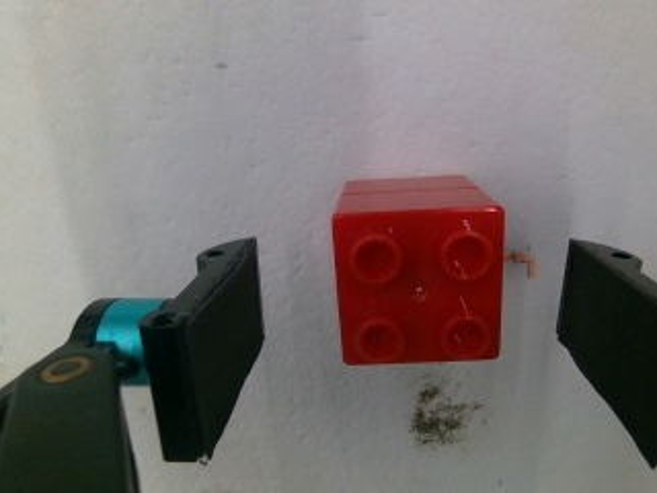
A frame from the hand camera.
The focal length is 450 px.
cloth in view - No
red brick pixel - 419,270
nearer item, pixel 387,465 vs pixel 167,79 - Pixel 167,79
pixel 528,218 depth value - 0.115 m
